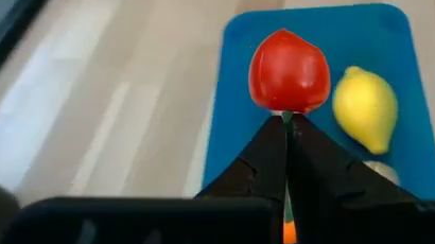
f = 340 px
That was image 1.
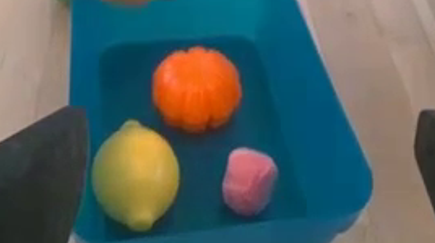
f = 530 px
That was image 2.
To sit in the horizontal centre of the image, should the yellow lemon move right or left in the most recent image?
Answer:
Right.
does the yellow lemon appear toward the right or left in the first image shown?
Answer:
Right.
